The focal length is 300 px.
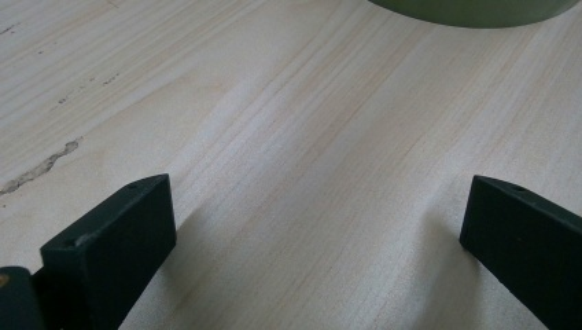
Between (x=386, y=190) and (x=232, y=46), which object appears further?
(x=232, y=46)

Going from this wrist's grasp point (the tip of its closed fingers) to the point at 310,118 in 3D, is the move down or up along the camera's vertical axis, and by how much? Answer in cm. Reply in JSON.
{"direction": "up", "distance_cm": 2.6}

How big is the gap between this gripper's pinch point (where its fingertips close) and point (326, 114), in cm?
2.9

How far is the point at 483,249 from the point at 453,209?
24mm

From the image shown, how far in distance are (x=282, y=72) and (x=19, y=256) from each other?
0.374ft

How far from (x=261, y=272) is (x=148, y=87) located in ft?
0.296

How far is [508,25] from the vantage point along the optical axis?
14.1 centimetres

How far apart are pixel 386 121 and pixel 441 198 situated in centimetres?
3.6

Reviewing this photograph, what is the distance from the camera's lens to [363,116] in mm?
120

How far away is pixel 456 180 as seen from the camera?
108mm

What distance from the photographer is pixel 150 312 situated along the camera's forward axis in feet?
0.289

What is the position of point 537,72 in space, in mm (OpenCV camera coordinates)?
(109, -41, 130)

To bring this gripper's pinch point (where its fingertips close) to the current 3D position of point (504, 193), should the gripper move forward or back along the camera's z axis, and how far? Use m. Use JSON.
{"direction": "back", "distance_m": 0.040}

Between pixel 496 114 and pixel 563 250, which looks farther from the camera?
pixel 496 114

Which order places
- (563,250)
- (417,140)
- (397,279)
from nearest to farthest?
(563,250) < (397,279) < (417,140)

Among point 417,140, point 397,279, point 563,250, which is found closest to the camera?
point 563,250

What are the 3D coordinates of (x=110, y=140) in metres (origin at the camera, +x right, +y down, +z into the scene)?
(-0.070, -0.009, 0.114)

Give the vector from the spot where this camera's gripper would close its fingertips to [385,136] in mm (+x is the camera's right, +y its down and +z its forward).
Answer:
(27, -18, 2)

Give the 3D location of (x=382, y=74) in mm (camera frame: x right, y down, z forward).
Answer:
(40, -39, 130)

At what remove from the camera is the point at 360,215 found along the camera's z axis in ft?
0.334

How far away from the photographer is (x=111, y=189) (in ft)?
0.347

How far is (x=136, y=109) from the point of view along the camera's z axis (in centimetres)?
12.1

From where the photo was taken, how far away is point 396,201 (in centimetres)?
10.4

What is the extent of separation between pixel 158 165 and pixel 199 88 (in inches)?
1.49

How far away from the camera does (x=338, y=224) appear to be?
10.0 centimetres

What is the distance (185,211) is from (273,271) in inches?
1.43
